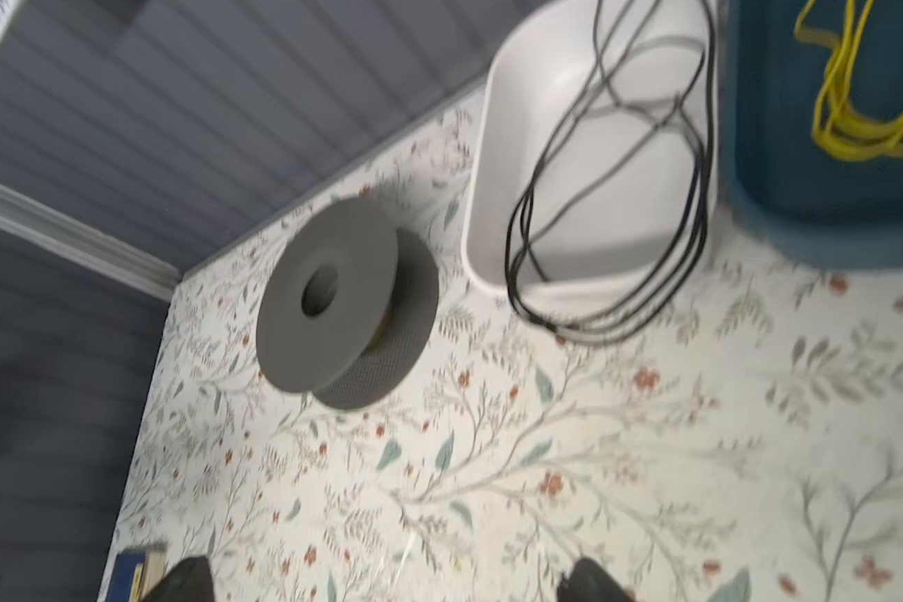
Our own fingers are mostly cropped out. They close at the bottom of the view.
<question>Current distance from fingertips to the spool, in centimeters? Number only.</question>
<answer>33.1</answer>
